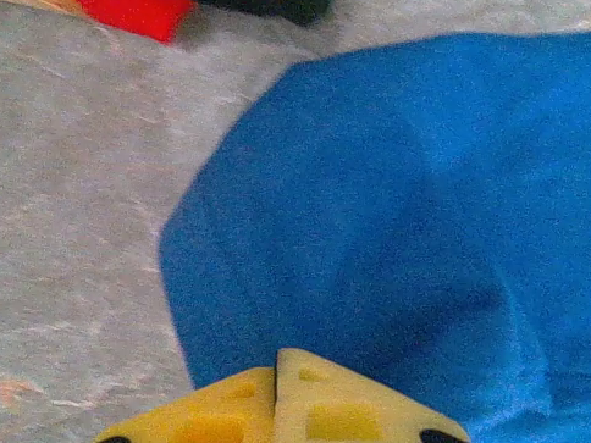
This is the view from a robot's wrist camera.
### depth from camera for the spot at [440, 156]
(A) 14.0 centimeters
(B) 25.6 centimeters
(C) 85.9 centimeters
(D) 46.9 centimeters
A

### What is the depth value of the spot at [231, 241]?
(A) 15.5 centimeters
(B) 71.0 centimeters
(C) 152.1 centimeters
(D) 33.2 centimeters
A

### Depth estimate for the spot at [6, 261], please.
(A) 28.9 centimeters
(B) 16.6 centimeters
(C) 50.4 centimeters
B

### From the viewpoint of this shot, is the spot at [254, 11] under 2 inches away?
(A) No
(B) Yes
A

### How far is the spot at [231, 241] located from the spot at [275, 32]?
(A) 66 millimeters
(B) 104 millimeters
A

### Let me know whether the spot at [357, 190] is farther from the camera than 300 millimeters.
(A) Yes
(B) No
B

